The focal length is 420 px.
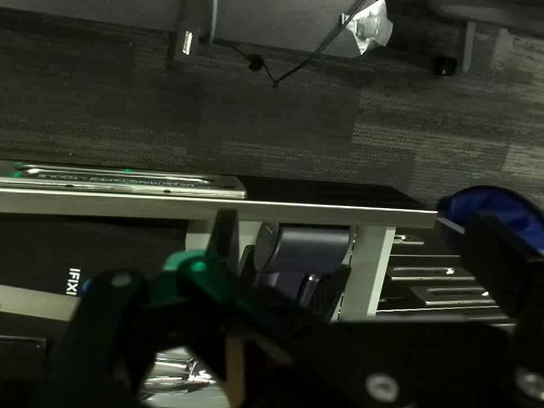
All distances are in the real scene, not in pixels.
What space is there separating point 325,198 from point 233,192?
0.09 meters

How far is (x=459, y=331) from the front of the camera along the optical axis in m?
0.09

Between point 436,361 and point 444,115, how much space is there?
148.4 centimetres

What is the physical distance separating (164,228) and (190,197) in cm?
5.4

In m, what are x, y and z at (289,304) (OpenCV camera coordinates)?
(0.004, 0.022, 0.091)

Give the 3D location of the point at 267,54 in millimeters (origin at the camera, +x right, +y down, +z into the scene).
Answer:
(-14, -434, 1209)

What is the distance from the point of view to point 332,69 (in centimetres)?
127.2

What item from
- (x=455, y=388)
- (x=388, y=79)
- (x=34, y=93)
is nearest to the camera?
(x=455, y=388)

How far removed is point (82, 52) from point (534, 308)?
121.2 centimetres

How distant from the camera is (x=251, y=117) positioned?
125.0 cm

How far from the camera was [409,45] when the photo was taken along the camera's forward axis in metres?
1.31

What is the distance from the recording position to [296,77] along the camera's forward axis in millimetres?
1250

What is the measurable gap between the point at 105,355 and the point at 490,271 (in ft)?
0.40

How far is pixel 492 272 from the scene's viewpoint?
14.0 cm

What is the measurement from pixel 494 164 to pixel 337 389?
167.5 centimetres

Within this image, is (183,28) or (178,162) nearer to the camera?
(183,28)

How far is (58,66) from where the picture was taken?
3.550ft

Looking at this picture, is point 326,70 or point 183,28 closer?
point 183,28

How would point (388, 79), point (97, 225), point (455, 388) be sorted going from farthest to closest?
point (388, 79)
point (97, 225)
point (455, 388)

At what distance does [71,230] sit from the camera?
373 millimetres

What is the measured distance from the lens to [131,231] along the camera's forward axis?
384 mm

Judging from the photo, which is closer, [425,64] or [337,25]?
[337,25]

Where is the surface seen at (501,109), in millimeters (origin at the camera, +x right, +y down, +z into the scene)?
(813, -335, 1467)
